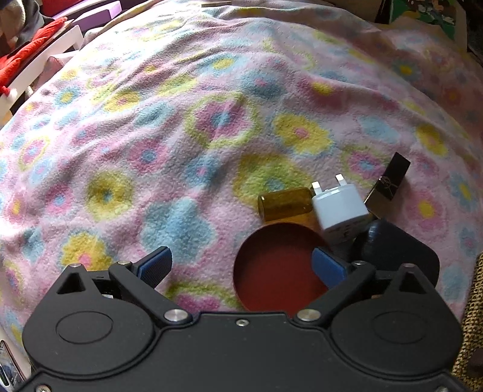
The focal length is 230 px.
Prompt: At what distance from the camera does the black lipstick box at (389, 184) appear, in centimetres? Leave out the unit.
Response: 16.9

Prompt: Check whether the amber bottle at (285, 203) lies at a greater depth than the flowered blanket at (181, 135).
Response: Nope

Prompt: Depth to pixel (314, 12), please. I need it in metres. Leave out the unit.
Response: 0.334

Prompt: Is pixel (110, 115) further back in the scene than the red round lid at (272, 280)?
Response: Yep

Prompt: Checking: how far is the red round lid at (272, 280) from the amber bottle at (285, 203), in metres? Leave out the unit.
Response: 0.059

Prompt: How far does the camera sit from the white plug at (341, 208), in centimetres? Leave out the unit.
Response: 14.2

